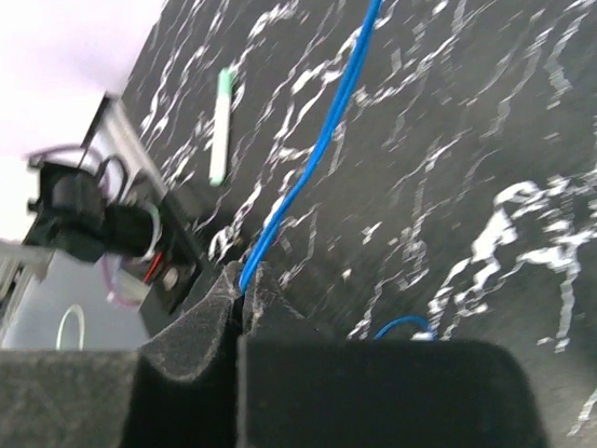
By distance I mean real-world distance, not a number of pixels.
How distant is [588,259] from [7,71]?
697mm

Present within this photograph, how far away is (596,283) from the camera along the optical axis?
0.774 feet

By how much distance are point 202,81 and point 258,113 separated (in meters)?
0.13

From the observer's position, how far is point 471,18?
309mm

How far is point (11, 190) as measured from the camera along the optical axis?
15.45 inches

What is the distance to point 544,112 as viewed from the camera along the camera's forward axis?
0.876 ft

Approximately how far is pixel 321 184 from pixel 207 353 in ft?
1.00

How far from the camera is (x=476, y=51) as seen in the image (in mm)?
302

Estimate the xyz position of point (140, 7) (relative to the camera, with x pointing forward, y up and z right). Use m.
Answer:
(0.654, 0.313, -0.228)

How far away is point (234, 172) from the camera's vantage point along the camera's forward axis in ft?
1.49

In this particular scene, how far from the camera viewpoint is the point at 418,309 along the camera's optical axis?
0.977 feet

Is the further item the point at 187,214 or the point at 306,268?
the point at 187,214

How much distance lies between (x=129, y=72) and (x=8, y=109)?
17.9 cm

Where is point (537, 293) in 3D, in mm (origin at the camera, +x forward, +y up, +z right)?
(253, -36, 125)

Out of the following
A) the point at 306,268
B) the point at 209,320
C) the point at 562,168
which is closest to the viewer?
the point at 209,320

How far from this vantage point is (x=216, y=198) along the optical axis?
469 mm

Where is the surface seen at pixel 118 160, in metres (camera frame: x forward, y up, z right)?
(0.644, 0.090, -0.255)

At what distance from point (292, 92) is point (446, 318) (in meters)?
0.24

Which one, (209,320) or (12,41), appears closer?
(209,320)

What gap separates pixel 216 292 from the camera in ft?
0.38

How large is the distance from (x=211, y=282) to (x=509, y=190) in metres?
0.28

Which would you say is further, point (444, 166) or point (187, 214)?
point (187, 214)

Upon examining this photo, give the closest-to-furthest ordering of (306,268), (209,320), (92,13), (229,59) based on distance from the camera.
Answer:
(209,320), (306,268), (229,59), (92,13)
